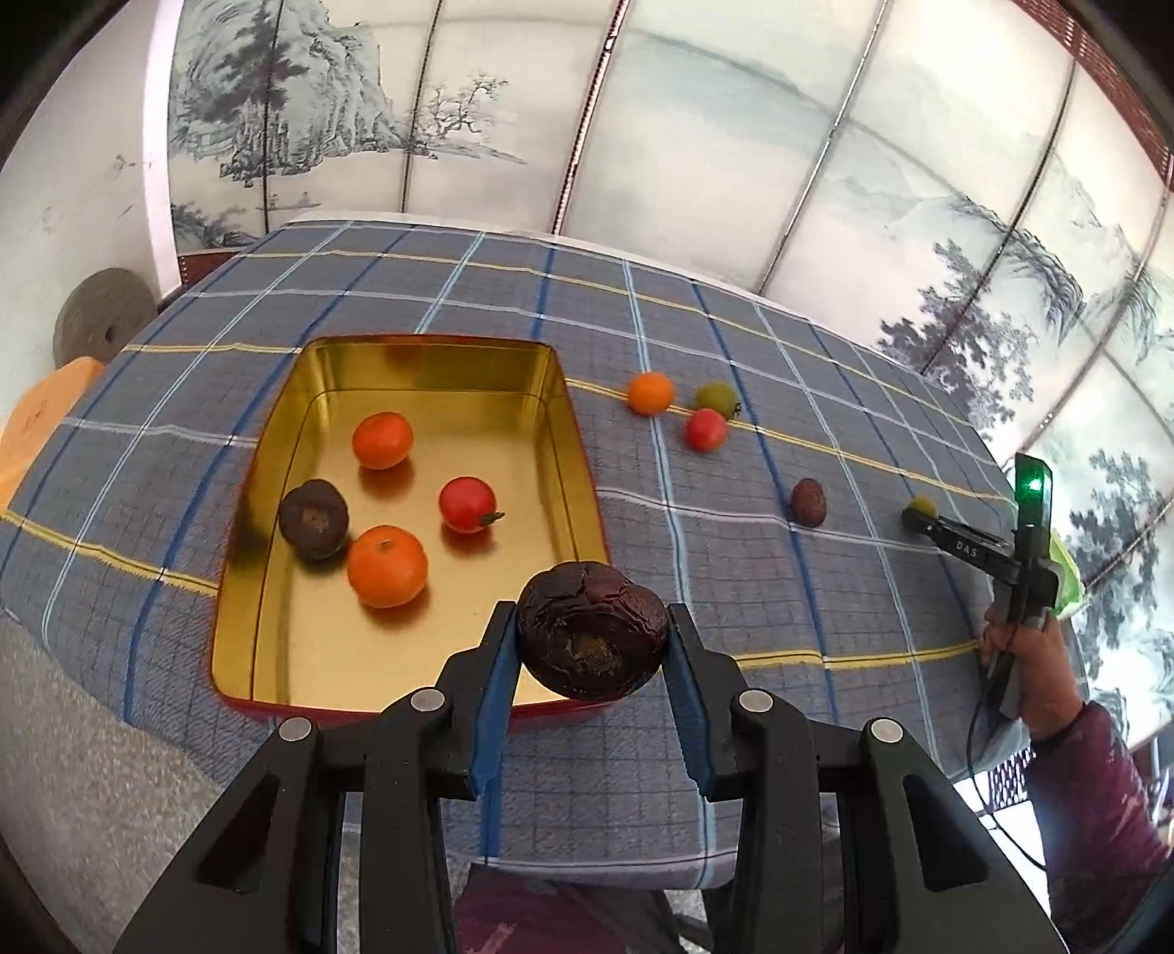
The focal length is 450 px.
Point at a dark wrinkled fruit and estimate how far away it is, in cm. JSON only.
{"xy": [591, 637], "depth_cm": 9.9}
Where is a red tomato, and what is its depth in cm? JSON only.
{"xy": [467, 503], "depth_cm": 23.5}
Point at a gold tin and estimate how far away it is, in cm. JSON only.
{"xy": [560, 398], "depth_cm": 28.6}
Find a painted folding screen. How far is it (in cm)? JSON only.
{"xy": [660, 147], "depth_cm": 72.8}
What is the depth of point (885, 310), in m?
0.871
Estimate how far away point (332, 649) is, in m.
0.188
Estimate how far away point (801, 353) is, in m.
0.556
